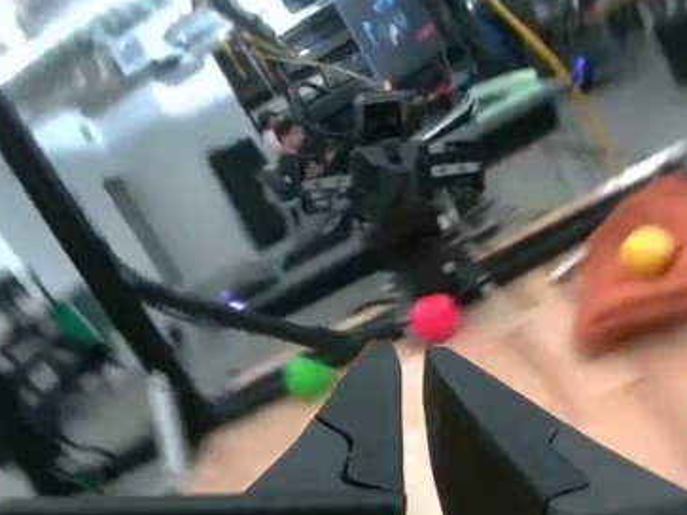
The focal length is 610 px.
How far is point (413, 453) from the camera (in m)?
0.099
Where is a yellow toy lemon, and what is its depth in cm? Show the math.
Location: (646, 250)
Edge pixels: (632, 275), (662, 229)
Apparent size = √((662 - 632)² + (275 - 229)²) = 55 px
Physical size ≈ 5.1 cm
Depth = focal length · physical size / apparent size = 610 · 5.1 / 55 = 56.6 cm
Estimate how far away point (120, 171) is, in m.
4.205
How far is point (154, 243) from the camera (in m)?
4.347
